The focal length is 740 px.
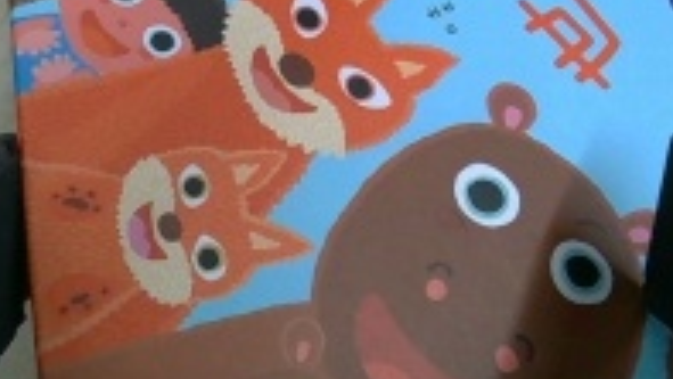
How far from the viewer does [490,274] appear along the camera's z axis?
9.2cm

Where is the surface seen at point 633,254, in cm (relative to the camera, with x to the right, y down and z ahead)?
(3.7, 0.8, 9.8)

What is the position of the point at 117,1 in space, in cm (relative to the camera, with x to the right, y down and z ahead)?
(-2.8, -2.4, 9.2)

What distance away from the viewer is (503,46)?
103 mm

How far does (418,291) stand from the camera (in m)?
0.090

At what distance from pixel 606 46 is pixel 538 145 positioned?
2.1cm

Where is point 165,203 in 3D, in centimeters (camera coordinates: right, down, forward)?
(-2.0, 0.2, 8.5)

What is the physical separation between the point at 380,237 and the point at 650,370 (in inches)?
1.41

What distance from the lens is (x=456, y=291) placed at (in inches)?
3.57

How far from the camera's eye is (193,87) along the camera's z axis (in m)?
0.091

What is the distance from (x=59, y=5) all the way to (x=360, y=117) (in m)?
0.041

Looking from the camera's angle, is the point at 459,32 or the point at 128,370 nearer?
the point at 128,370

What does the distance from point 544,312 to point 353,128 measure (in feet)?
0.104

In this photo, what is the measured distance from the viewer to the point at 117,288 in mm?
81

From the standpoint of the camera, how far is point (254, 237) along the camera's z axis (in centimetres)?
8.7

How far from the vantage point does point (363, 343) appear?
0.086 m

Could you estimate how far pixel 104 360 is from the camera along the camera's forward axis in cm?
7.9

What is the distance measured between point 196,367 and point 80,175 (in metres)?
0.025

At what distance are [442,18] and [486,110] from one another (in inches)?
0.57

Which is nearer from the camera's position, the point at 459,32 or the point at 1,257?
the point at 1,257
